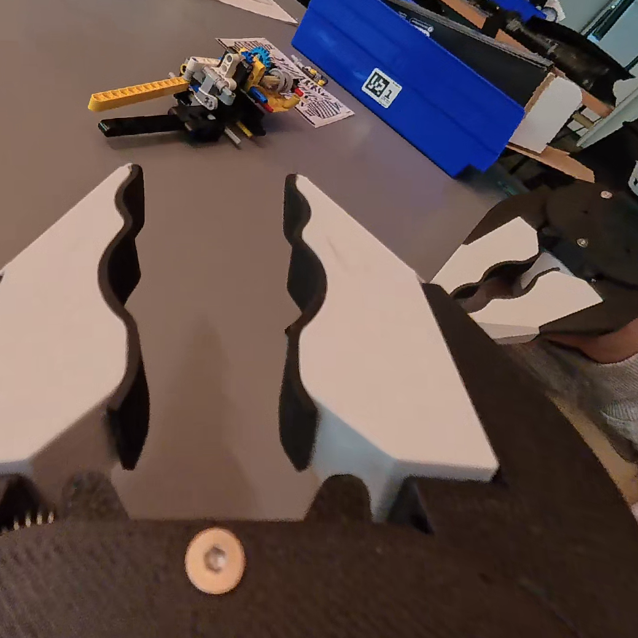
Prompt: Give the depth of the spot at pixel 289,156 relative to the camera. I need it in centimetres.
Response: It's about 39.4 centimetres away.

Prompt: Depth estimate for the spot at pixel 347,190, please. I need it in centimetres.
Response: Roughly 41.6 centimetres.

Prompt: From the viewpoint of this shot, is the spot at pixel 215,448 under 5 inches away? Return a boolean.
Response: False

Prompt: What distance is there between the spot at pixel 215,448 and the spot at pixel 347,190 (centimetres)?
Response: That's roughly 27.3 centimetres.

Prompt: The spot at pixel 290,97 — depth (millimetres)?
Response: It's roughly 400 millimetres from the lens.

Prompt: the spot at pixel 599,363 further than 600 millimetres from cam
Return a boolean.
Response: False

